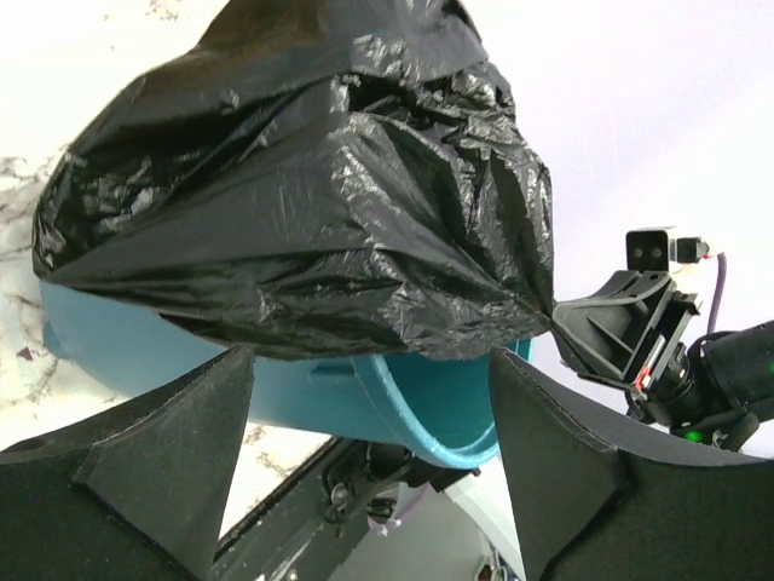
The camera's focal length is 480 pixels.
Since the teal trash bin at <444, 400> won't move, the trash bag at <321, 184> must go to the right in the image to meet it.
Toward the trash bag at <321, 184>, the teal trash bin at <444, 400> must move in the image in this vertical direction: up.
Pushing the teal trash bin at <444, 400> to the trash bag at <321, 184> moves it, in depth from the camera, closer
